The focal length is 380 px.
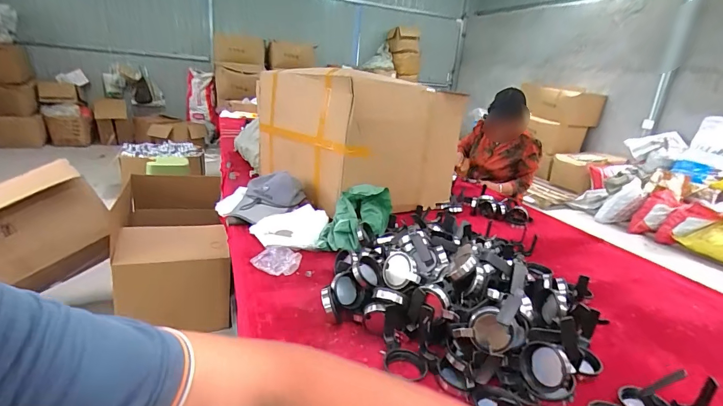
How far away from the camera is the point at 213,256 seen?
58.29 inches

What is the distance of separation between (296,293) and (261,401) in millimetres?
510

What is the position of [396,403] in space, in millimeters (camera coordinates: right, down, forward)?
(27, 154, 288)

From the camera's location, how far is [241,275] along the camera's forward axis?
829 mm

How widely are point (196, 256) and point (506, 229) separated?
3.826ft

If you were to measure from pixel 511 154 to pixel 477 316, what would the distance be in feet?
5.395

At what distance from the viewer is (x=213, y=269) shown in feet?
4.848

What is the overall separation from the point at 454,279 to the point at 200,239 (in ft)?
3.932

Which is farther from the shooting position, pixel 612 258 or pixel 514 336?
pixel 612 258

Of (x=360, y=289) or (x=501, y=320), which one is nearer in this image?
(x=501, y=320)

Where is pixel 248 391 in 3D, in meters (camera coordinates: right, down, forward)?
(-0.079, 0.133, 0.264)

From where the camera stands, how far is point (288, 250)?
866 millimetres

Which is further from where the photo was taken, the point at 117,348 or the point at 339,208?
the point at 339,208

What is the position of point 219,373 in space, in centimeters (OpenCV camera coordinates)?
(-9.9, 11.9, 26.2)

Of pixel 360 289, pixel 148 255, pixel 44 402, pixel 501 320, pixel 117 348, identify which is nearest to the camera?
pixel 44 402

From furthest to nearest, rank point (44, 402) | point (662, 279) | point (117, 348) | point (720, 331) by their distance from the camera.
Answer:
point (662, 279)
point (720, 331)
point (117, 348)
point (44, 402)

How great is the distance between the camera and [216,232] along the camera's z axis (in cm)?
153.3

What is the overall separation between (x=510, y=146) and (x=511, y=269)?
1.525 meters

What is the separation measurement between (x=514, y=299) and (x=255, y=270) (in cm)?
53.4

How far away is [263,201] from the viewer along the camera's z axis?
107.3cm

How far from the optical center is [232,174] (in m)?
1.517

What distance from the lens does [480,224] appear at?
129.6 cm

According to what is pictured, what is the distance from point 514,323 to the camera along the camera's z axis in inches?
23.41
